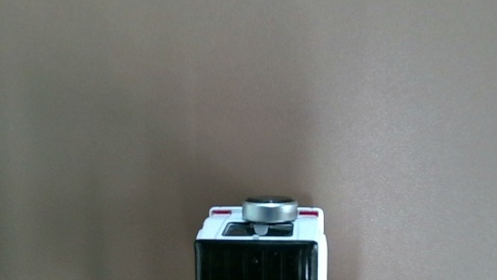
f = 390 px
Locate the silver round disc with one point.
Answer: (270,210)
